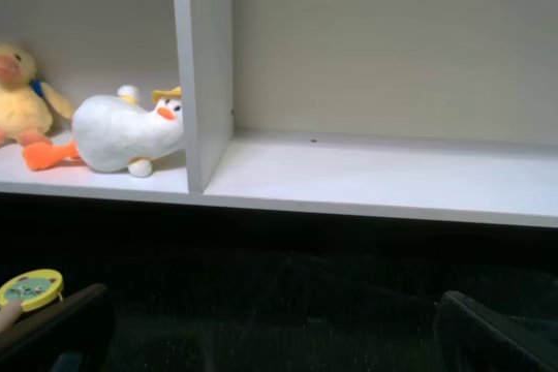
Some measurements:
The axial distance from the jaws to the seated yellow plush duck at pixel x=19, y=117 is 29.6 cm.
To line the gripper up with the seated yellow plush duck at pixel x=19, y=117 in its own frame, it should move 29.7 cm left and 3.5 cm down.
